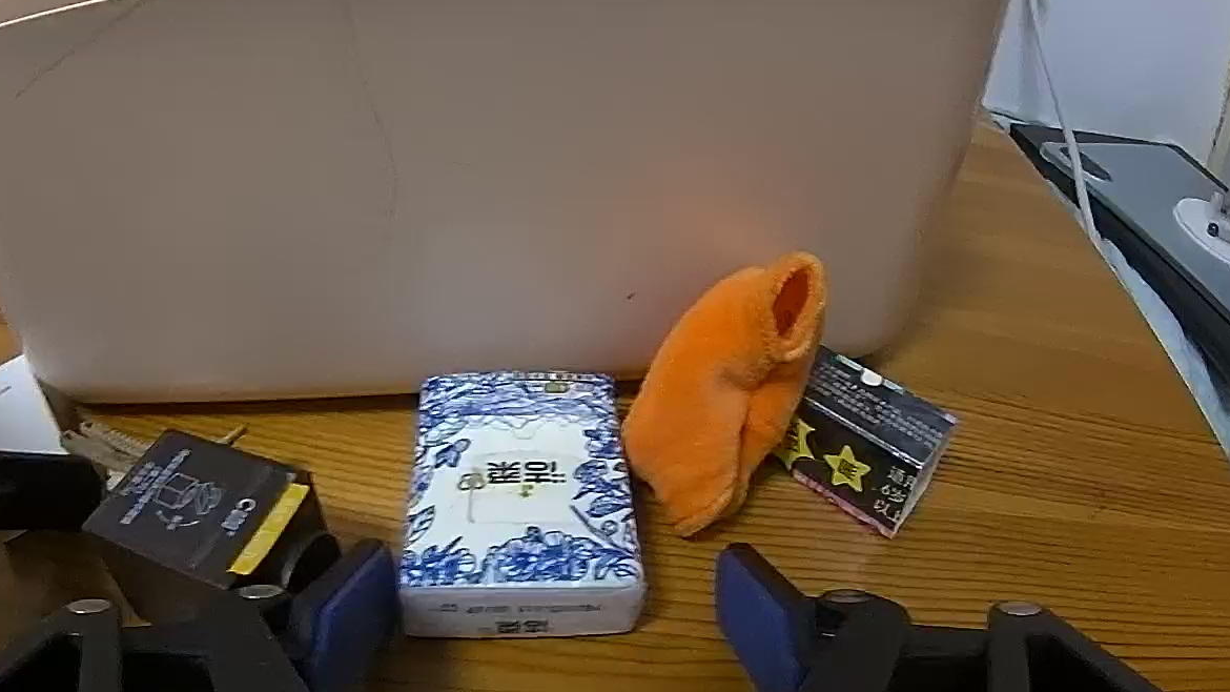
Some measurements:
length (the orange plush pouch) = 60 mm
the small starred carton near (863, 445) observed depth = 173 mm
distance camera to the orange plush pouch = 164 mm
